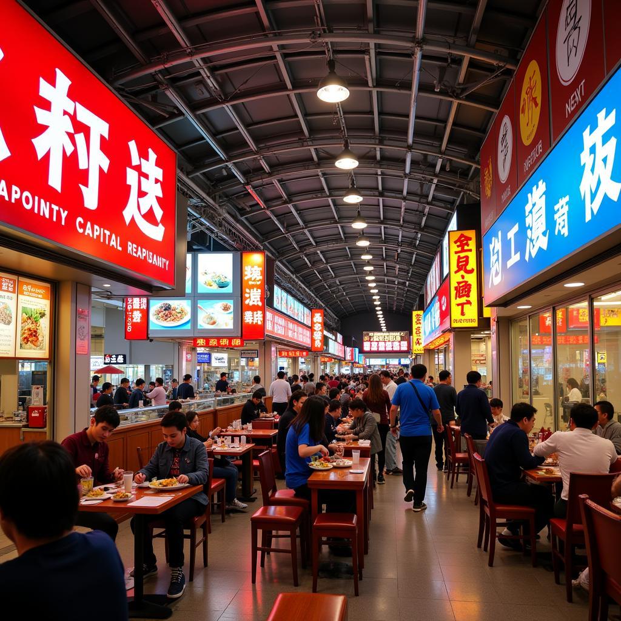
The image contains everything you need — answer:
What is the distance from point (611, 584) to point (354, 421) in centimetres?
542

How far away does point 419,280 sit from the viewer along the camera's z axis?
104ft

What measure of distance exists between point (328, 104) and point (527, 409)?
7772mm

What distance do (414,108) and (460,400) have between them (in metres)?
5.46

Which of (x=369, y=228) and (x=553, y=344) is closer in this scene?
(x=553, y=344)

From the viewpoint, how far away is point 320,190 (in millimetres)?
16812

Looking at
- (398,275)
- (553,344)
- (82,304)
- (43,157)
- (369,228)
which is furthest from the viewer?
(398,275)

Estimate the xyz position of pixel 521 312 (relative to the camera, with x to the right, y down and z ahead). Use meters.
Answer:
(3.81, 0.03, 10.13)

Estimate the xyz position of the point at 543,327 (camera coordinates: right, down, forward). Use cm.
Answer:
(383, 27, 919)

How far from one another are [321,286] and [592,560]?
30.9 meters

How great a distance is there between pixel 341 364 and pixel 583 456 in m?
55.8

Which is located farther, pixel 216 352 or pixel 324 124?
pixel 216 352

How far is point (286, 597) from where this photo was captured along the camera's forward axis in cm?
293

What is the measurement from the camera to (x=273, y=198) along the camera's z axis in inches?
674

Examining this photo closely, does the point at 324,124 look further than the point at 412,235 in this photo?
No

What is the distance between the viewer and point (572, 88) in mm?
5320

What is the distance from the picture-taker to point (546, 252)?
609 centimetres

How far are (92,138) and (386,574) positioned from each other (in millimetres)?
5286

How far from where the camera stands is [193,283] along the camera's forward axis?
1494cm

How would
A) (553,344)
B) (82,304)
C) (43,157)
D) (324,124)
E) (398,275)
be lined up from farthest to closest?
(398,275) → (324,124) → (553,344) → (82,304) → (43,157)

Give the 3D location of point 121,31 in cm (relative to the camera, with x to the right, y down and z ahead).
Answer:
(-264, -390, 782)

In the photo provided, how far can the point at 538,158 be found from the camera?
21.2ft

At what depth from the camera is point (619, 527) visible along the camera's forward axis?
333cm
